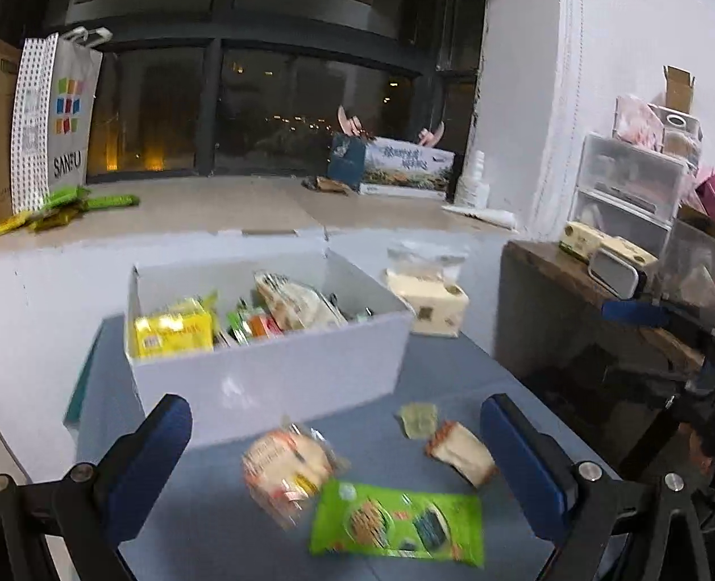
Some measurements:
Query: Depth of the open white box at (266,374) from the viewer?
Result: Approximately 297 millimeters.
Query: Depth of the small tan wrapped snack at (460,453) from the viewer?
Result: Approximately 326 millimeters.
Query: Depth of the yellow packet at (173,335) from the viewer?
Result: Approximately 326 millimeters.
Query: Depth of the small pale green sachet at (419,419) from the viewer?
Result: Approximately 356 millimeters.
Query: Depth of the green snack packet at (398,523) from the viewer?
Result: Approximately 248 millimeters.
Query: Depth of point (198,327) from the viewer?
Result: Approximately 341 millimeters.
